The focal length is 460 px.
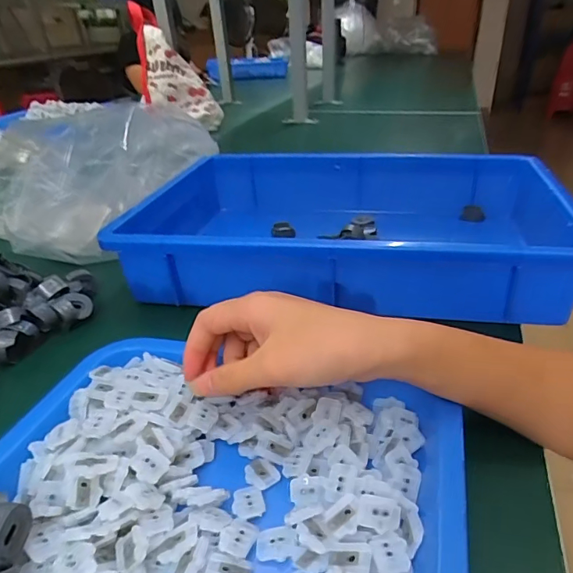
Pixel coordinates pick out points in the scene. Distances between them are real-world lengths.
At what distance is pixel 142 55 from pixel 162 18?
0.376ft

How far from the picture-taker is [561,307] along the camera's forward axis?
357 mm

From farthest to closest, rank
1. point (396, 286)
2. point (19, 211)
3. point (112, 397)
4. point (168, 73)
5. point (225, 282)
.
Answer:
1. point (168, 73)
2. point (19, 211)
3. point (225, 282)
4. point (396, 286)
5. point (112, 397)

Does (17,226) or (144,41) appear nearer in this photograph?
(17,226)

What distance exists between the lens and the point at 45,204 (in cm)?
53.4

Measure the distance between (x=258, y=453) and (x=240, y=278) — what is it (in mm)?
182

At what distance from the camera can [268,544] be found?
0.222 meters

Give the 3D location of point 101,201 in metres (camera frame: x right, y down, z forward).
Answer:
(-0.227, -0.102, 0.603)

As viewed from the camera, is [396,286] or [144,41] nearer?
[396,286]

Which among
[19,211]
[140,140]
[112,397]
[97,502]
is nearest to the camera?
[97,502]

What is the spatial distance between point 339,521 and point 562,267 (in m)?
0.251

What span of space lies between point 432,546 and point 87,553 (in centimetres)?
16.6

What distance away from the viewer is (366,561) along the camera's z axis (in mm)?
197

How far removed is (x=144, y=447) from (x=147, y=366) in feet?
0.243

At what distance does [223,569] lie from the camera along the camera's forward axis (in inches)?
8.27

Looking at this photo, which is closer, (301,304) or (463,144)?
(301,304)

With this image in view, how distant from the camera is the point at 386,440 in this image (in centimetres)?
26.9

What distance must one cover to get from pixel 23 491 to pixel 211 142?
0.521 m

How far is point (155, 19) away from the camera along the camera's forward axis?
1267 millimetres

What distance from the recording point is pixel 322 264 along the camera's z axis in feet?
1.265

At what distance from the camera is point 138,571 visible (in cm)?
20.7

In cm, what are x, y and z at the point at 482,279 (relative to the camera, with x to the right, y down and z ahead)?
(15.6, -0.5, 35.6)

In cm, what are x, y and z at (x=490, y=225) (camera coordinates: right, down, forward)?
(25.2, -7.4, 55.9)
